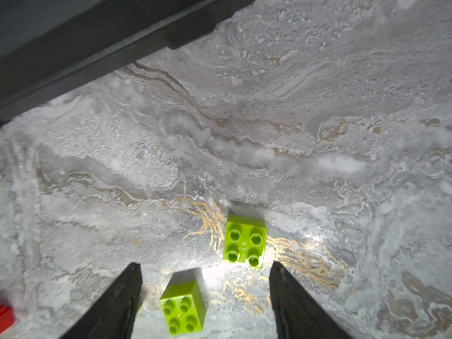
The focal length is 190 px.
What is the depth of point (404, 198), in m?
0.143
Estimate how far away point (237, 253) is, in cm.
14.6
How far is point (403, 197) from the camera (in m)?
0.143
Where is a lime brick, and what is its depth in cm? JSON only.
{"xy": [182, 308], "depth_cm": 16.4}
